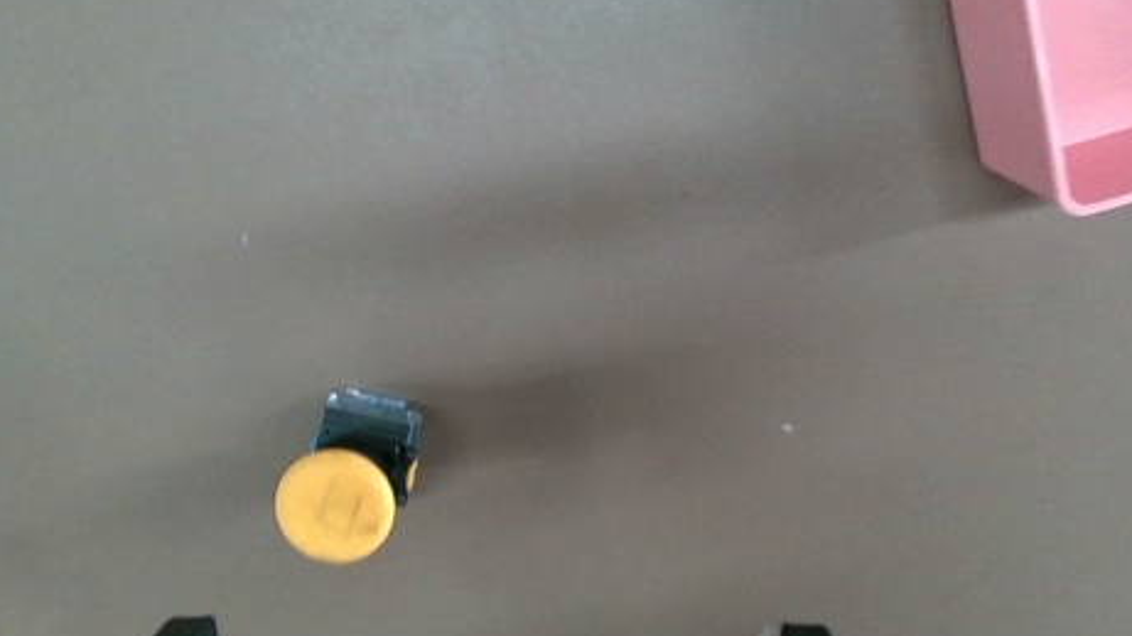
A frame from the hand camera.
### check: width of the yellow cap @ (332, 494) < 55 mm? (Y/N)
Y

### How far from the camera would you say the yellow cap @ (332, 494) is? I need it in mm.
308

